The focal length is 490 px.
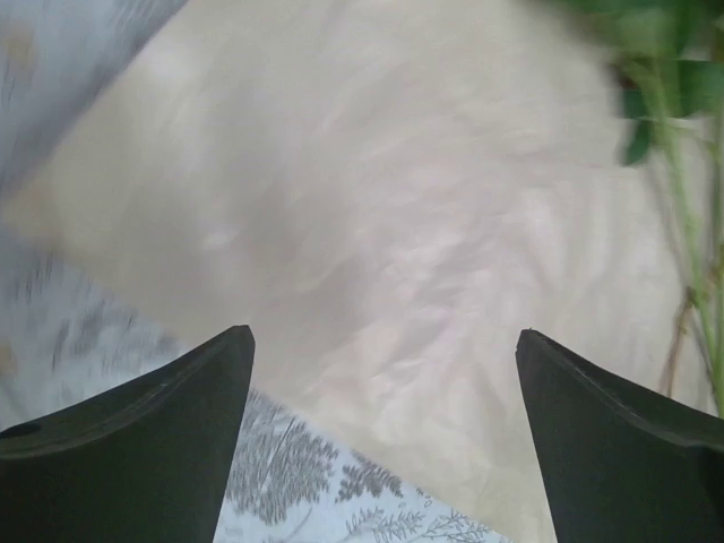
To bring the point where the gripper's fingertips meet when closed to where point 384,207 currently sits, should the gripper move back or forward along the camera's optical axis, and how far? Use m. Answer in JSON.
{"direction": "forward", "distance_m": 0.106}

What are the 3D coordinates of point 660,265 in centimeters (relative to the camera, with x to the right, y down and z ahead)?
(19.5, -0.4, 30.4)

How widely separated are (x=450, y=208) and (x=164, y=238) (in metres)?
0.145

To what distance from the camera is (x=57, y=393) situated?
0.229 m

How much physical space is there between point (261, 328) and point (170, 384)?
0.489 ft

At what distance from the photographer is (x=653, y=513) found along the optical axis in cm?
7.0

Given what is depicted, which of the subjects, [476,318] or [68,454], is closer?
[68,454]

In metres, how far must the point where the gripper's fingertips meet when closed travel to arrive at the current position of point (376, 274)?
0.111

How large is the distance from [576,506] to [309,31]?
0.732 ft

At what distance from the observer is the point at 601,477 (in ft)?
0.287

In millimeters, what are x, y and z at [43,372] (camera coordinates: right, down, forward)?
(-143, 46, 226)

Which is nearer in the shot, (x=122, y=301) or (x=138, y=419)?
(x=138, y=419)

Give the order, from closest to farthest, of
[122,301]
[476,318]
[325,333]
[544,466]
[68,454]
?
[68,454] < [544,466] < [122,301] < [325,333] < [476,318]

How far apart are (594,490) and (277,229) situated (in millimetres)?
186

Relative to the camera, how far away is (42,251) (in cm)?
22.0

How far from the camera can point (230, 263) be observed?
0.240m

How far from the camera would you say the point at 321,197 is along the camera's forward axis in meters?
0.246

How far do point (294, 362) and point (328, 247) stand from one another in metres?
0.062

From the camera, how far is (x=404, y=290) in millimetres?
264

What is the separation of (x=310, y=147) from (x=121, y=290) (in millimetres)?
110

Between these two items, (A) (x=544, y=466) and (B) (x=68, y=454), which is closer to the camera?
(B) (x=68, y=454)

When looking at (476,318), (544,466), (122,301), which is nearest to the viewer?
(544,466)

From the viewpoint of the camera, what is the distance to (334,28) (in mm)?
236

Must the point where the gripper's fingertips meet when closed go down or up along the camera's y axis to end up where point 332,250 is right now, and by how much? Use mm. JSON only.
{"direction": "up", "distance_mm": 31}

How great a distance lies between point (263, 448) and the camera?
257 millimetres

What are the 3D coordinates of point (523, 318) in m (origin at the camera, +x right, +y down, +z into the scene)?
(0.097, 0.028, 0.285)

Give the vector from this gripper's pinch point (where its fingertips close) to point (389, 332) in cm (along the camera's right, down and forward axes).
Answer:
(0.7, 1.3, 11.6)
